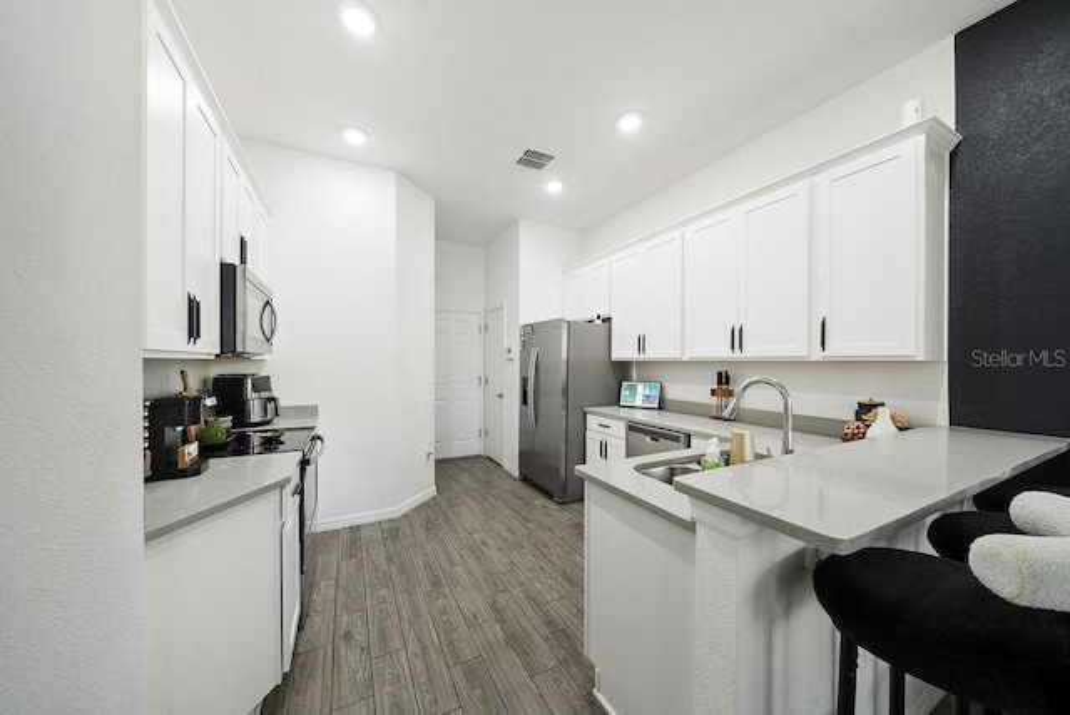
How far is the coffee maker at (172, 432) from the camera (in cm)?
129.9
